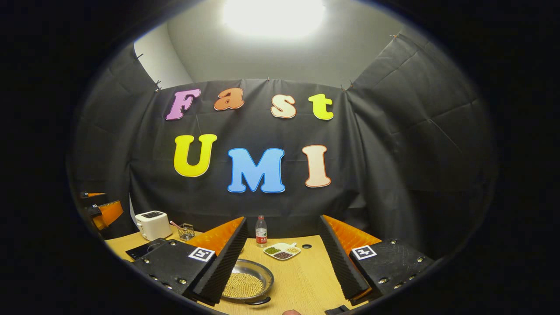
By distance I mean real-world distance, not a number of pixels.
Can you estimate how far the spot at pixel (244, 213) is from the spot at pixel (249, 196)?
That's roughly 13.1 cm.
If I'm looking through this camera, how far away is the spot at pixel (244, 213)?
About 78.2 cm from the camera.
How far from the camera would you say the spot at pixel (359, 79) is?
I'd estimate 82.7 cm.
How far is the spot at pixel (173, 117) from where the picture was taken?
Its depth is about 82.8 cm.
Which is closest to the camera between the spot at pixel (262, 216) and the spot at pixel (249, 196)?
It looks like the spot at pixel (262, 216) is nearer.
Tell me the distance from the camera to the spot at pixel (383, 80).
Maybe 57.5 cm.
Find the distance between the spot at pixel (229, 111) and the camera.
Somewhere near 90.1 cm.
